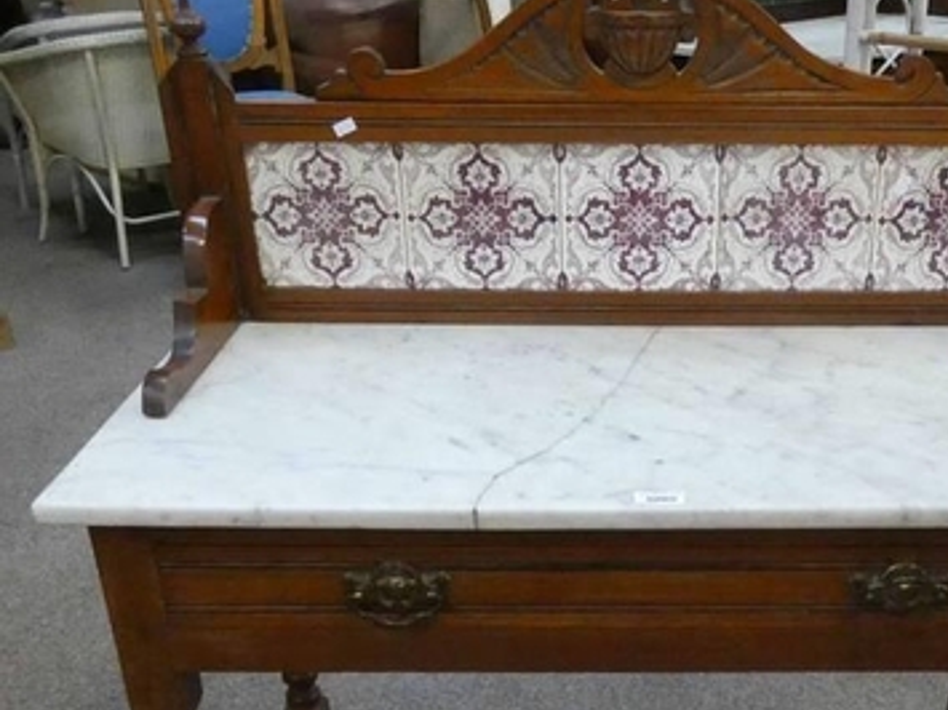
Roughly how far is the single drawer at (652, 596) from the carved wooden pediment at (639, 54) in the actual scene? A rough figure will do.
Answer:
0.5 m
How far does the camera sit from the single drawer at (652, 596)? A rough figure will do.
Answer:
1.7 m
From where this photo was taken, how far away is the white marble top at (634, 431)? A rough figure will do.
Answer:
1.7 m
is the carved wooden pediment at (639, 54) closer than 1 m to the camera
Reply YES or NO.
Answer:
NO
Not the pixel distance, the real one: how far is the white marble top at (634, 431) from the tiled back splash at (642, 217)? A rough figure will do.
Answer:
0.3 m
